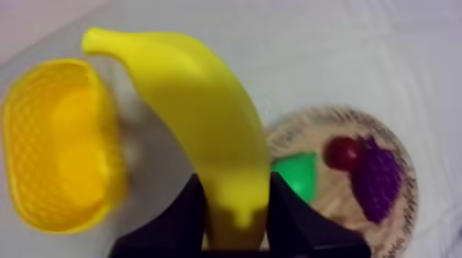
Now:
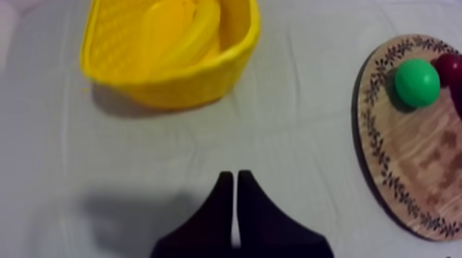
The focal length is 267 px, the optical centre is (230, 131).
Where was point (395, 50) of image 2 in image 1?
[283, 140]
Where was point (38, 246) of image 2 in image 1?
out of view
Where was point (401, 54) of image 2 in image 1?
[290, 142]
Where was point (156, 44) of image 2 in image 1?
[63, 151]
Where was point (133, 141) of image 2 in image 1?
hidden
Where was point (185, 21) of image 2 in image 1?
[81, 126]
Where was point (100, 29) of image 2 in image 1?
[15, 165]
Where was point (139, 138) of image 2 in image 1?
hidden
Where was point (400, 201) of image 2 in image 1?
out of view
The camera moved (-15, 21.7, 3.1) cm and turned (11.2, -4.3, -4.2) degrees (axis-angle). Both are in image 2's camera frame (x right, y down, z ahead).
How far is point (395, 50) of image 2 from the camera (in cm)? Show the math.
In image 1: (283, 140)
Lens distortion: too large to triangulate
Depth by eye ≈ 33.5 cm
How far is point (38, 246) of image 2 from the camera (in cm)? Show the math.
In image 1: out of view, so can't triangulate
Depth by eye ≈ 29.6 cm
